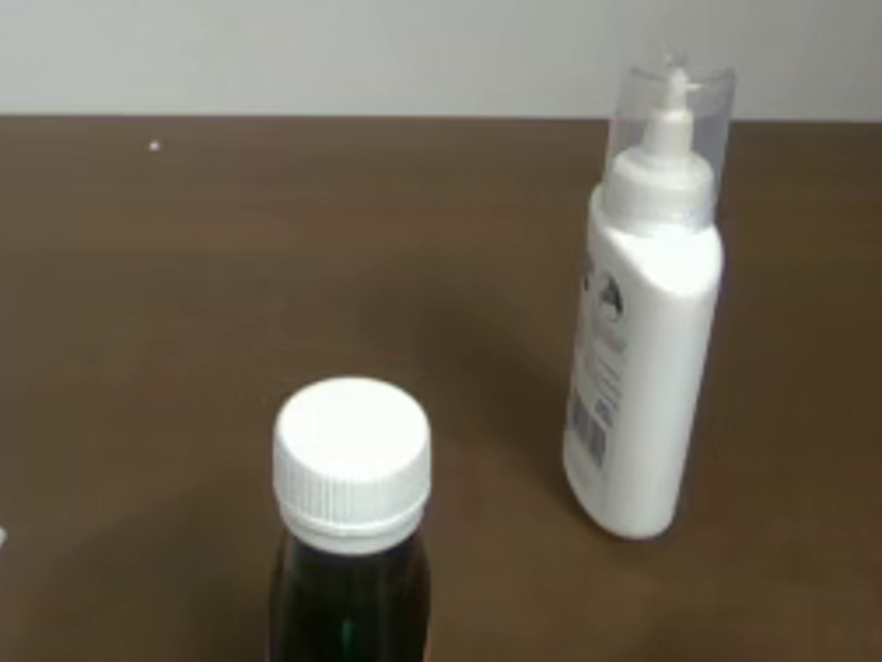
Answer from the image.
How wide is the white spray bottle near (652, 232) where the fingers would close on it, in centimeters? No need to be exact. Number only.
3
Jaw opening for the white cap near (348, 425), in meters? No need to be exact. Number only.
0.03
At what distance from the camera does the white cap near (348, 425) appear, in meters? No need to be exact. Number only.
0.21
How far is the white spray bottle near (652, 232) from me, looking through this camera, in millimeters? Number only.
295
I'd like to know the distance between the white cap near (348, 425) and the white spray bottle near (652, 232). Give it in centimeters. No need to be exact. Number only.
12
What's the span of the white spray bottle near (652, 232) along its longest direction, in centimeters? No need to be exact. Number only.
14
